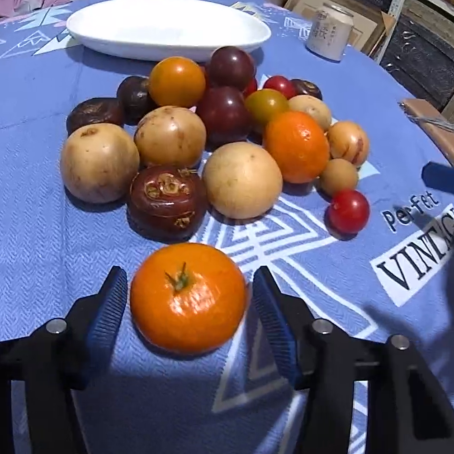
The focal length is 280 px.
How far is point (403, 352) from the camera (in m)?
0.054
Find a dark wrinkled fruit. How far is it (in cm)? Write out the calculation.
Pixel: (167, 200)
Edge pixels: (129, 193), (205, 211)
Span in the image = sqrt((205 - 129)^2 + (211 - 193)^2) = 78 px
True span: about 3.9 cm
Depth = focal length * true span / span in the image = 280 * 3.9 / 78 = 14.0 cm
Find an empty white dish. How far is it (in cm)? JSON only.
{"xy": [167, 26], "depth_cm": 33.6}
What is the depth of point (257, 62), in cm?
30.3
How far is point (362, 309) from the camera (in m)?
0.123
